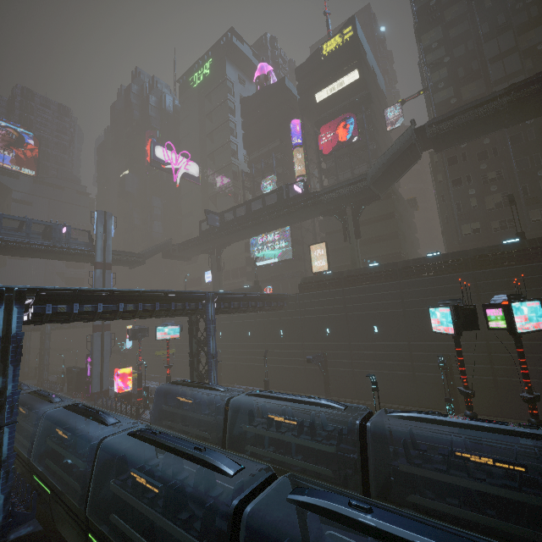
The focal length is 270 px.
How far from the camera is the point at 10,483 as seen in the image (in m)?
13.5

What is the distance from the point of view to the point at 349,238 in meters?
33.5

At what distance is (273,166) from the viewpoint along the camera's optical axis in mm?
50531

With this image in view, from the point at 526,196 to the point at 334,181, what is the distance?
23.0 metres

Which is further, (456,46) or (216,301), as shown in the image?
(456,46)

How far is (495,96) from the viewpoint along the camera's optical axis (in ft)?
78.5

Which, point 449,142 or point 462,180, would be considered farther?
point 462,180

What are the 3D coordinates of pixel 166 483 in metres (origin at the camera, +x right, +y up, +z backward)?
(-4.18, -8.47, -10.82)

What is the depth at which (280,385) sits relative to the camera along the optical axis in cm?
3497

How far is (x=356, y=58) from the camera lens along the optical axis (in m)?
44.8

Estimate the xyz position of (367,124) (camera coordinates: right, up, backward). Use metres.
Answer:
(15.22, 23.26, -42.91)

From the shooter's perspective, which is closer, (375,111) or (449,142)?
(449,142)

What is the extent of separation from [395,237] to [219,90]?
210 feet

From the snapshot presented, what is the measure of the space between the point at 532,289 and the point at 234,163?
61690mm

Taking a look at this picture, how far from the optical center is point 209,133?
241 feet

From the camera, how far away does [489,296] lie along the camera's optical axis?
74.7 feet

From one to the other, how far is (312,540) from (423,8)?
5630cm

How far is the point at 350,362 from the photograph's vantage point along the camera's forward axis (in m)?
29.5

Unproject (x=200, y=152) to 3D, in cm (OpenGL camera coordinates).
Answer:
(-1957, 3293, -7500)

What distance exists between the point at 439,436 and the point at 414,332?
29.8 feet

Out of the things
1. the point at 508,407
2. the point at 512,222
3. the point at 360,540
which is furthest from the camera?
the point at 512,222

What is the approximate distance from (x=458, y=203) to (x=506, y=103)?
1138 centimetres

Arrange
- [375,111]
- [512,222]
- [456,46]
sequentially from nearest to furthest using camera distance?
[512,222] → [456,46] → [375,111]
